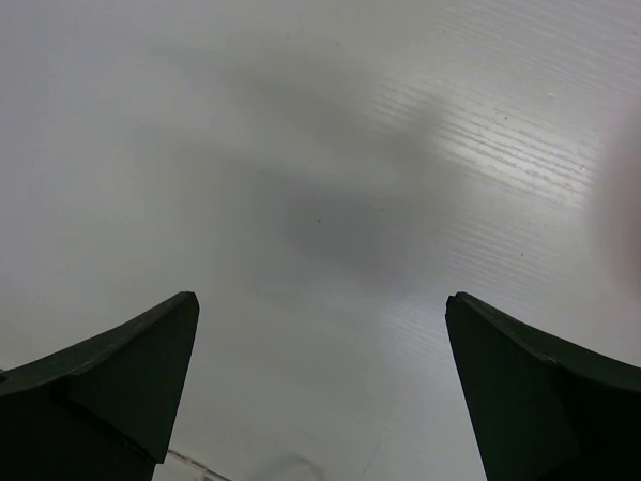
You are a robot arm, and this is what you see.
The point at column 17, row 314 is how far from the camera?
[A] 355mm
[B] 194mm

A

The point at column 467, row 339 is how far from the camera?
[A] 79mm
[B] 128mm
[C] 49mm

B

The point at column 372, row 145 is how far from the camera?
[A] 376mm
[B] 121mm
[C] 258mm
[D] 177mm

C

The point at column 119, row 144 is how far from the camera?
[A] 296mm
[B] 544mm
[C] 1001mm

A

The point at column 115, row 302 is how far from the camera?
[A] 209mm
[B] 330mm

B

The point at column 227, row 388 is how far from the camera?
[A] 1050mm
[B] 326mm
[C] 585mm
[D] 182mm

B

